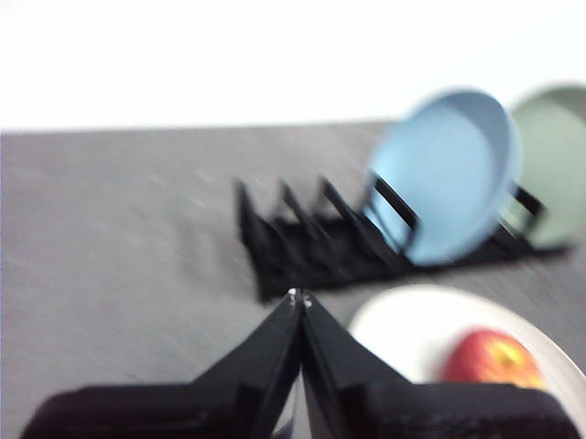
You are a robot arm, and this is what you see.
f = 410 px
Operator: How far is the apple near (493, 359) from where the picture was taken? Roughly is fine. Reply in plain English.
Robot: The depth of the apple near (493, 359) is 31 cm.
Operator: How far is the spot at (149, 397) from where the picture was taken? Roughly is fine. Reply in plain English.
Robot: The depth of the spot at (149, 397) is 6 cm.
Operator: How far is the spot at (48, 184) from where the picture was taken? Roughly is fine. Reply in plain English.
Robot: The depth of the spot at (48, 184) is 57 cm.
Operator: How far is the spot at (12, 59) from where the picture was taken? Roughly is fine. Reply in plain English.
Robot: The depth of the spot at (12, 59) is 64 cm.
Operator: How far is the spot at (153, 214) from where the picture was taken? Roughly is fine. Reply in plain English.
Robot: The depth of the spot at (153, 214) is 53 cm.
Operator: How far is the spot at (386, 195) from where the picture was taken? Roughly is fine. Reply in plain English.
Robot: The depth of the spot at (386, 195) is 49 cm.
